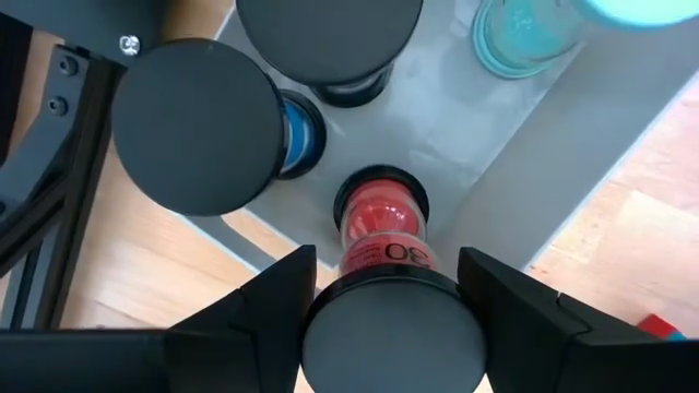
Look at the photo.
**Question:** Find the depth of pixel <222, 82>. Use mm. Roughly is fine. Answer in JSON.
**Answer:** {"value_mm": 91}

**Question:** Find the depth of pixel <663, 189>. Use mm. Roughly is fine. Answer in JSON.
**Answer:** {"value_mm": 187}

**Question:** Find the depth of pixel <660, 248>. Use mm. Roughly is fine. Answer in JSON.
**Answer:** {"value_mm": 193}

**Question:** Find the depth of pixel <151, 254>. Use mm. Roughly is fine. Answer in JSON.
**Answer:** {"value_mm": 213}

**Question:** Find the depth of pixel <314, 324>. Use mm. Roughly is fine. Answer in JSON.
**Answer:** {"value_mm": 84}

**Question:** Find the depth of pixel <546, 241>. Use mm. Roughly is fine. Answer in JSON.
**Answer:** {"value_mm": 115}

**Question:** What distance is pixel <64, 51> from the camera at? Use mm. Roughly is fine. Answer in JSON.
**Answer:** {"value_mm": 167}

